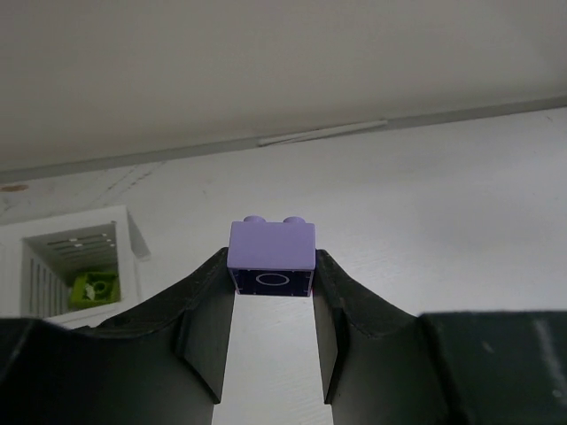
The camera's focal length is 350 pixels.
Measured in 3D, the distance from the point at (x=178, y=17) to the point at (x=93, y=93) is 140 millimeters.
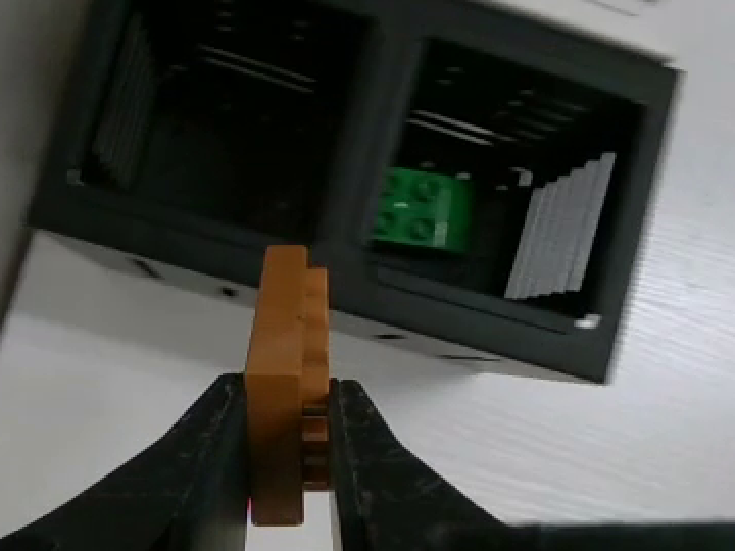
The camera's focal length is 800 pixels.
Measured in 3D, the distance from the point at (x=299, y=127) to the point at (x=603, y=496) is 227 millimeters.
